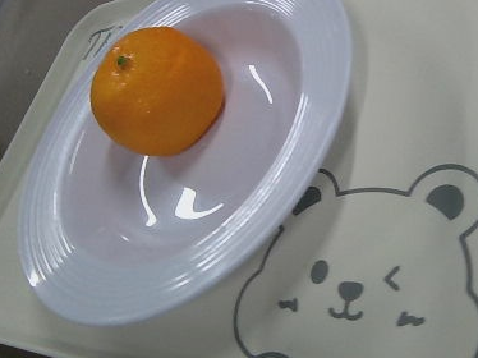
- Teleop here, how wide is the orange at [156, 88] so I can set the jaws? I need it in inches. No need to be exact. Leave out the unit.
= 3
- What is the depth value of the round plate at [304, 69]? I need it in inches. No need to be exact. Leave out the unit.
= 12
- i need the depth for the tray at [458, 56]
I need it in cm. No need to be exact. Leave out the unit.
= 28
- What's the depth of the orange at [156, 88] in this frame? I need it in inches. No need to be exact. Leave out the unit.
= 12
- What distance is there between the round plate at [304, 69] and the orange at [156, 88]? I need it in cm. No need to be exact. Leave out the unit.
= 8
